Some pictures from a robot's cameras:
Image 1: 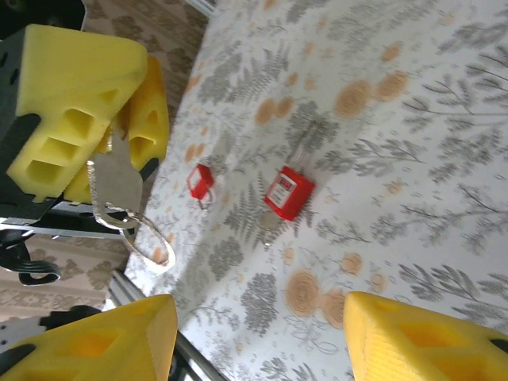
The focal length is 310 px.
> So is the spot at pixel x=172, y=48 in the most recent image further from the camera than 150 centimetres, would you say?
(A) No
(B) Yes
(A) No
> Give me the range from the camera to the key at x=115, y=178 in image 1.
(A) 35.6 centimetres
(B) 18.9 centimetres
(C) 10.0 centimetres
(C) 10.0 centimetres
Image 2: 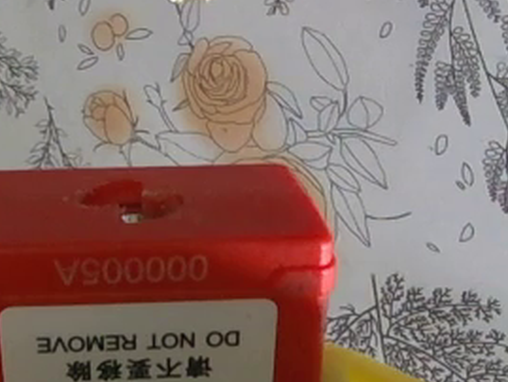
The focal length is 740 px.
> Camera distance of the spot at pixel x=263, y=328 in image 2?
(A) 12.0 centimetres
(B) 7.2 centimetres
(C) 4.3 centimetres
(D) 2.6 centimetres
(B) 7.2 centimetres
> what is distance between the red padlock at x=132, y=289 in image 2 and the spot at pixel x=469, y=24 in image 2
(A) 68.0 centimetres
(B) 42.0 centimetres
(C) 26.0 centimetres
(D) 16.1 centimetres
(D) 16.1 centimetres
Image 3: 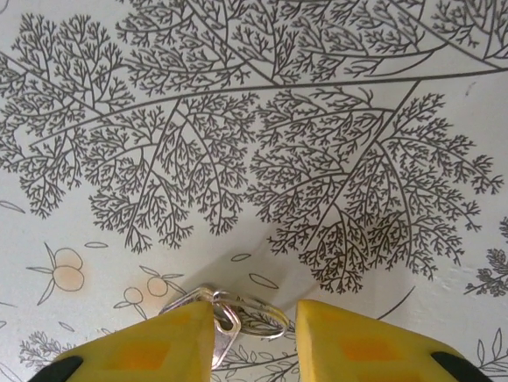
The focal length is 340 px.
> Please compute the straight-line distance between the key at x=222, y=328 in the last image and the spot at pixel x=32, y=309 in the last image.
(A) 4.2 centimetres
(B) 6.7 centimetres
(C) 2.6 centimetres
(B) 6.7 centimetres
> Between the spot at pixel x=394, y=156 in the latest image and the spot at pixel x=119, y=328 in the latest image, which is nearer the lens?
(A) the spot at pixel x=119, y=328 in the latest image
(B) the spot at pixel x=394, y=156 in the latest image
(B) the spot at pixel x=394, y=156 in the latest image
